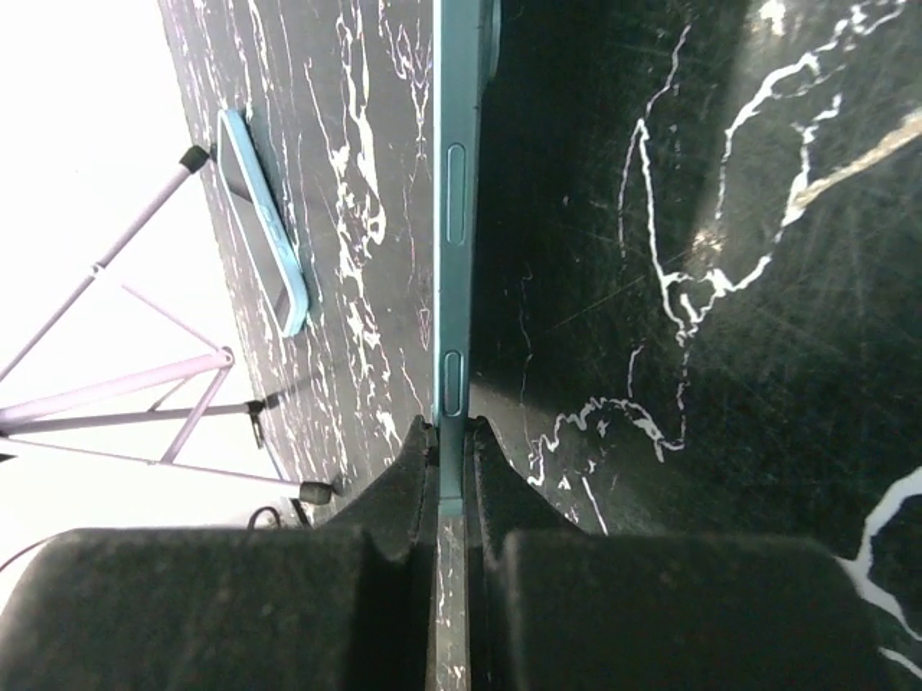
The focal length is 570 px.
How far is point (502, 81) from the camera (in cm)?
13.4
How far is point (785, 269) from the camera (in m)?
0.086
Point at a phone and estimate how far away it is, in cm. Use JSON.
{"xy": [270, 251], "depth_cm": 37.1}
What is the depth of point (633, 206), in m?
0.109
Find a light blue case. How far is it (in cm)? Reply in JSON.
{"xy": [228, 118], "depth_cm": 37.3}
